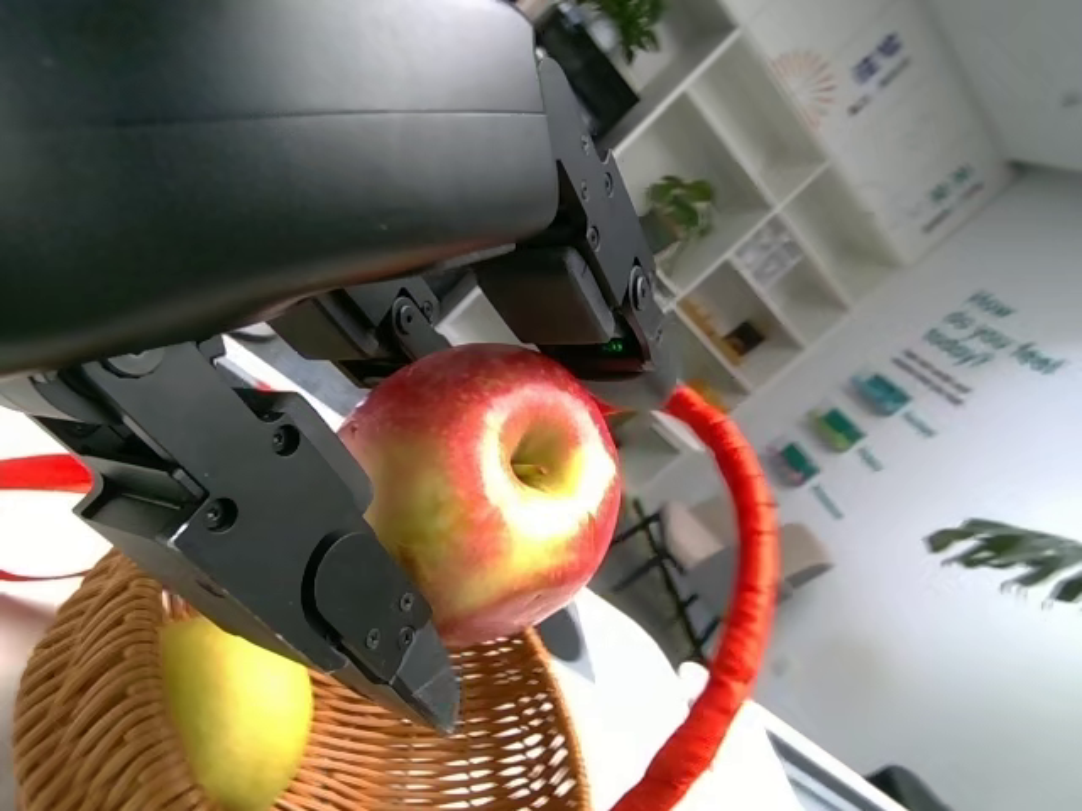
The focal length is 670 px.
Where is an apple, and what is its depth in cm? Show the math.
Pixel: (491, 489)
Opposite edges: (420, 362), (568, 600)
Size in the image = √((568 − 420)² + (600 − 362)²) = 280 px
True size ≈ 5.7 cm
Distance from the camera = focal length × true size / size in the image = 670 × 5.7 / 280 = 13.6 cm
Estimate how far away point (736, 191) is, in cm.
364.9
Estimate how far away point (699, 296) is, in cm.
388.4
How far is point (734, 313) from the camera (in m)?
3.957
